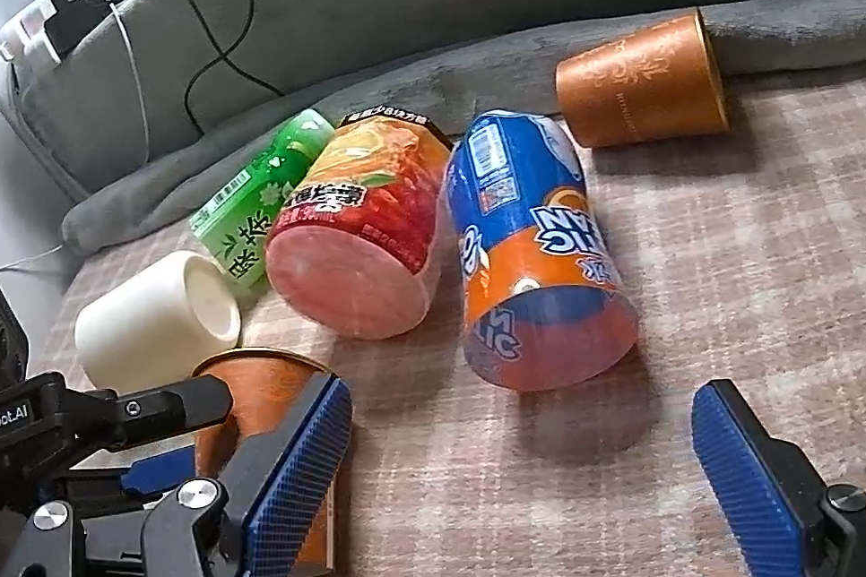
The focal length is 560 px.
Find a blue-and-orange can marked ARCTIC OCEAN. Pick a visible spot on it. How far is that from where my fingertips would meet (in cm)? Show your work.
Where the fingertips would meet: at (521, 392), depth ≈ 12.9 cm
Blue-and-orange can marked ARCTIC OCEAN: at (550, 314), depth ≈ 18.7 cm
Forward = object depth - fingertip depth = 18.7 - 12.9 = 5.8 cm
Right of the fingertips ≈ 1.1 cm
Down from the fingertips ≈ -1.1 cm
Straight-line distance = sqrt(forward^2 + right^2 + down^2) = sqrt(5.8^2 + 1.1^2 + (-1.1)^2) = 6.0 cm
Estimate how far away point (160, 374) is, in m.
0.271
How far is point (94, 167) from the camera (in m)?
0.486
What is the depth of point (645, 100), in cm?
26.4
